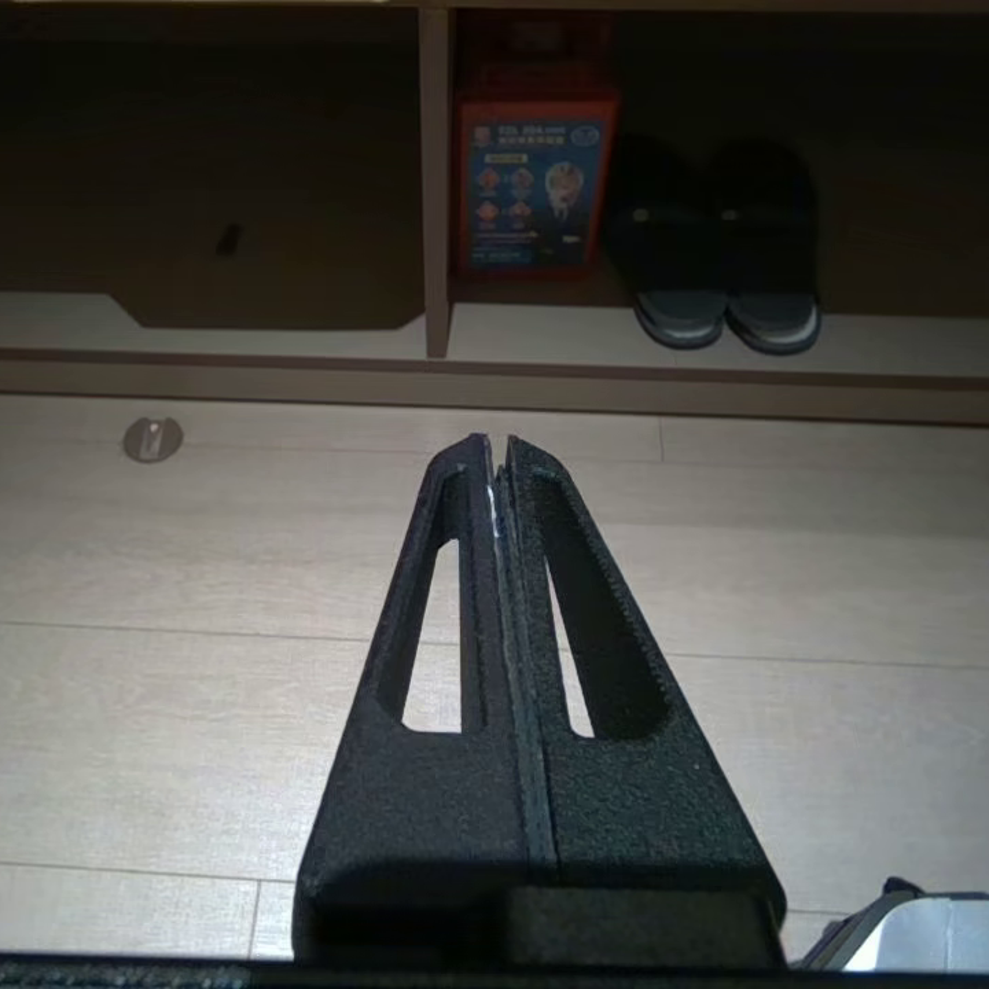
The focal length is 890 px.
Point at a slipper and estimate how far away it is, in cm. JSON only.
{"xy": [758, 176], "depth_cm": 89.9}
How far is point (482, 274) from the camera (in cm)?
88.2
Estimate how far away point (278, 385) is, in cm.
88.0
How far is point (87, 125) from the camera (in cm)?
101.6
